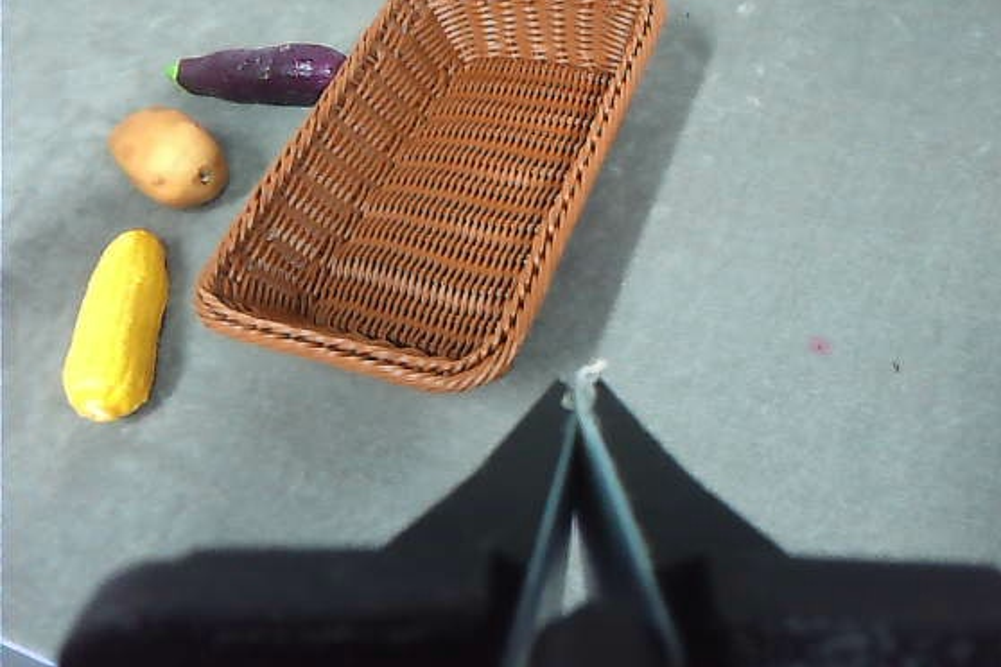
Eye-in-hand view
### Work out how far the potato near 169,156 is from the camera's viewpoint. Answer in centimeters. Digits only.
52.2

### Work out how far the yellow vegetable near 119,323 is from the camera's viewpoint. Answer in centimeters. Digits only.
47.2

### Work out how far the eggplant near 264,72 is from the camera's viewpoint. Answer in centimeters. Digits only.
57.9

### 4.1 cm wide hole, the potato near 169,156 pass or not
Nope

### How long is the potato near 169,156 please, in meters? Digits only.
0.079

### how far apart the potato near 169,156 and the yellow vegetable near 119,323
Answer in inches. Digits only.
4.5

